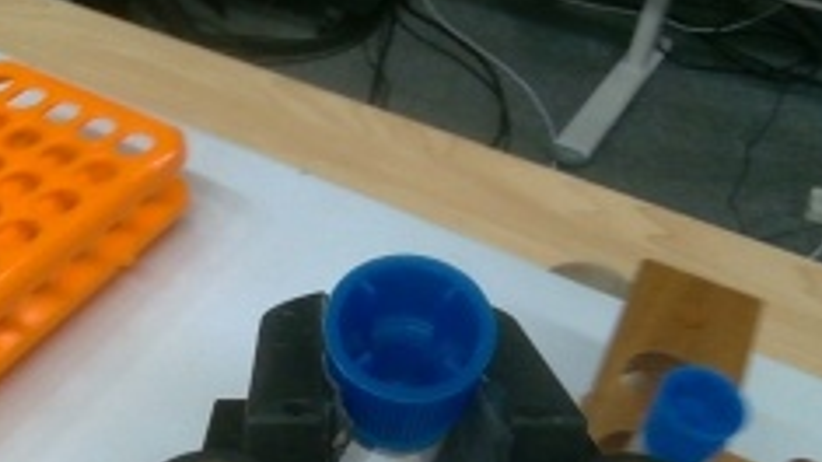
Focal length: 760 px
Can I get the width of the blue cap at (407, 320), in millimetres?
That'd be about 18 millimetres.
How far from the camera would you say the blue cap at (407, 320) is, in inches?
Approximately 3.5 inches.
